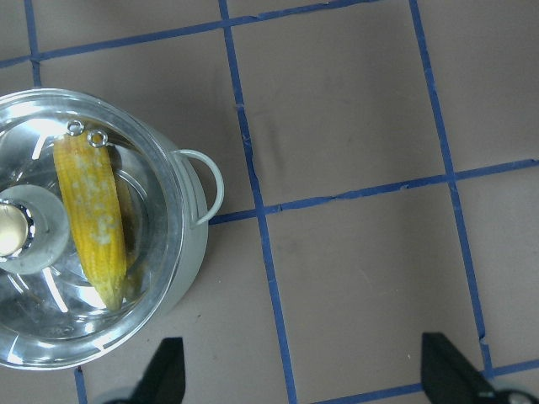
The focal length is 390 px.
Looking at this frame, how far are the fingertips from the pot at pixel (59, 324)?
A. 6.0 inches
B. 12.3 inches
B
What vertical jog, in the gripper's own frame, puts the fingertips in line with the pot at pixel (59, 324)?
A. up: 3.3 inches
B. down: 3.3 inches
B
